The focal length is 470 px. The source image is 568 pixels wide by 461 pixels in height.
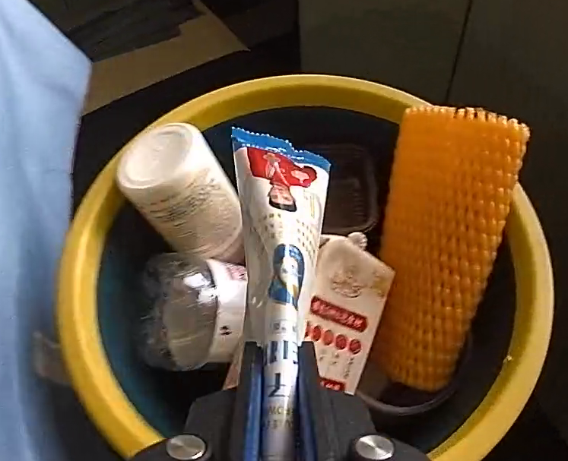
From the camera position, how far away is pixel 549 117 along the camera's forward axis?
43.5 centimetres

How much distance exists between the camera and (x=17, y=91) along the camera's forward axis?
28.5cm

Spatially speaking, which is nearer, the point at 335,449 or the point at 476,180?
the point at 335,449

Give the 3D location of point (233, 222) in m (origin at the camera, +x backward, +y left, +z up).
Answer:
(-0.246, 0.026, 0.004)

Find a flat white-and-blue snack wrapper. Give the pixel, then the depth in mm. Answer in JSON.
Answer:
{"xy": [281, 232], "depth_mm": 127}

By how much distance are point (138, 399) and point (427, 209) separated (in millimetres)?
162

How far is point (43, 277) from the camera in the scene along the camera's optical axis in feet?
0.826

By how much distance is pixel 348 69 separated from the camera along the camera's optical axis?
80.0 cm

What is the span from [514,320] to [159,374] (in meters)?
0.178

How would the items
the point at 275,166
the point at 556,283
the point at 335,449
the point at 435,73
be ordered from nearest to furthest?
the point at 335,449 < the point at 275,166 < the point at 556,283 < the point at 435,73

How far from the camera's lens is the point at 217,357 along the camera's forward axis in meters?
0.218

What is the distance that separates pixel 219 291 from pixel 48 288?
0.115 m

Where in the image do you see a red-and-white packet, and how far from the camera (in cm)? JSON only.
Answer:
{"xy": [346, 312], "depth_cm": 21.3}

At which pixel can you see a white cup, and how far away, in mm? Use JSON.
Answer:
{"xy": [179, 191], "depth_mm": 213}

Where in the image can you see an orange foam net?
[449,247]

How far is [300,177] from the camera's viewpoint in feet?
0.471

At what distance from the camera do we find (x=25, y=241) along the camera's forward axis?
239 millimetres

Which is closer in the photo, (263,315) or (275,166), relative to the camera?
(263,315)

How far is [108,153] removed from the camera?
43.91 inches

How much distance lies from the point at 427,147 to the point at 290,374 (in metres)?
0.150

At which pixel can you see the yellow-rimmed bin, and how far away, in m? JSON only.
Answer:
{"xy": [76, 293], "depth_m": 0.197}

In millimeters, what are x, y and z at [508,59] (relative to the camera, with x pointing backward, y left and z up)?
(-450, -248, 190)

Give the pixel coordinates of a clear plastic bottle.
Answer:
[182,312]
